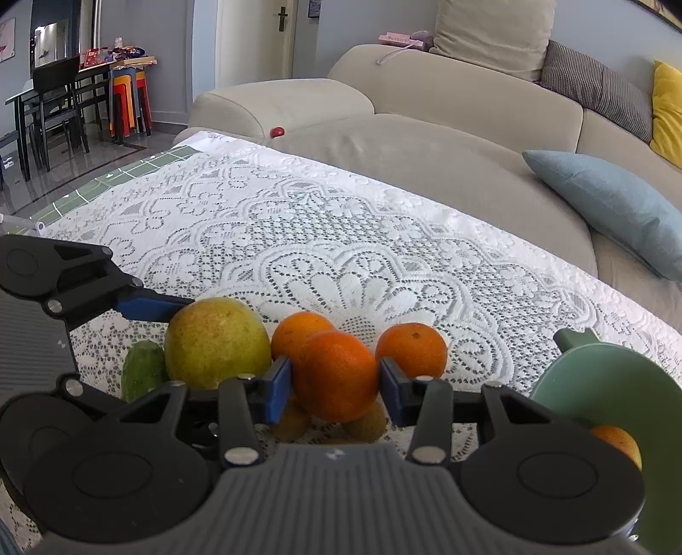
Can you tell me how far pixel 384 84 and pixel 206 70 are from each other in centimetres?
154.7

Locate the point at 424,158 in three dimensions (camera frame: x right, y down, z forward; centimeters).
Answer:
(17.4, -25.2, 57.4)

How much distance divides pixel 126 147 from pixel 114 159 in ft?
0.817

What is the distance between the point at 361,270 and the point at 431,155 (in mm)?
417

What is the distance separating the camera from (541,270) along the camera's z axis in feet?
1.103

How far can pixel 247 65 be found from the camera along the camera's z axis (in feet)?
6.848

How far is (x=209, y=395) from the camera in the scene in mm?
89

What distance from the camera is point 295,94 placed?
80.9cm

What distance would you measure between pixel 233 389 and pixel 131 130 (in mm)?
2864

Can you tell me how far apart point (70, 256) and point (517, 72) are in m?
1.304

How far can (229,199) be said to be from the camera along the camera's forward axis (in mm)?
388

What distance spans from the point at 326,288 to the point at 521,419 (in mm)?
215

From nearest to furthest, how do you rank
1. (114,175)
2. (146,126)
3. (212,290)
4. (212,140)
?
(212,290), (114,175), (212,140), (146,126)

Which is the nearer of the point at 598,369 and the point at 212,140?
the point at 598,369

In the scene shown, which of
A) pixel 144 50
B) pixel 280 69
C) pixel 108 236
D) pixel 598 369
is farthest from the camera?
pixel 280 69

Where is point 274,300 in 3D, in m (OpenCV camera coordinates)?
(-0.050, 0.011, 0.258)

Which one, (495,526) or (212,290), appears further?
(212,290)

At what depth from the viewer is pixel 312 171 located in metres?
0.477

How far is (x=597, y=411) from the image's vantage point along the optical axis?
5.70 inches

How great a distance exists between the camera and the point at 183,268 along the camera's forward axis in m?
0.277

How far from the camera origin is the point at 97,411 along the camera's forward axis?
0.082m

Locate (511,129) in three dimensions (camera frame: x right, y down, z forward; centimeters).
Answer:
(59.2, -53.2, 86.6)

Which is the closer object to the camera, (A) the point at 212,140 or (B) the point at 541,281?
(B) the point at 541,281
